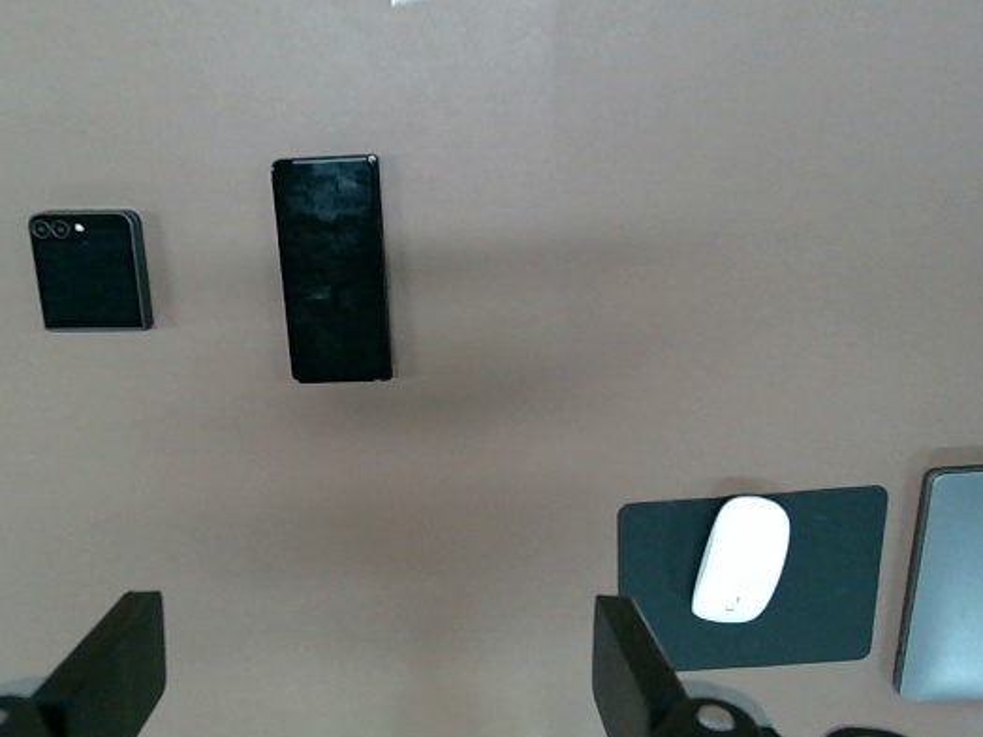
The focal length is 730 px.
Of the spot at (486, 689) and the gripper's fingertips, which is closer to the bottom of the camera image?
The spot at (486, 689)
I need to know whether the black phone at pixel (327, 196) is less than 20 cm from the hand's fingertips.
Nope
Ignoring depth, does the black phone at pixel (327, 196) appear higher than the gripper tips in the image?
Yep
